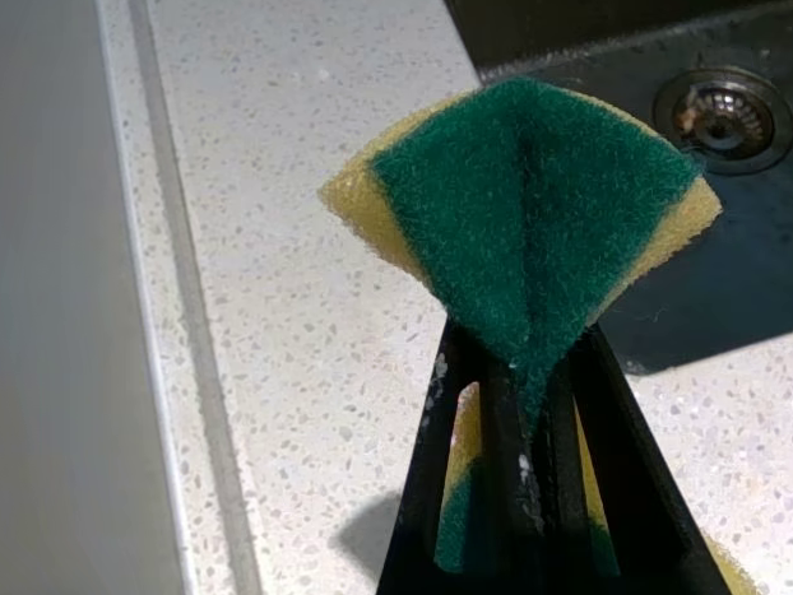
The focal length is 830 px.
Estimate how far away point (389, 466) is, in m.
0.323
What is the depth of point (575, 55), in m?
0.722
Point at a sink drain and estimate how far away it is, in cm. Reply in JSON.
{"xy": [726, 121], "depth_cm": 69.7}
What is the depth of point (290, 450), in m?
0.329
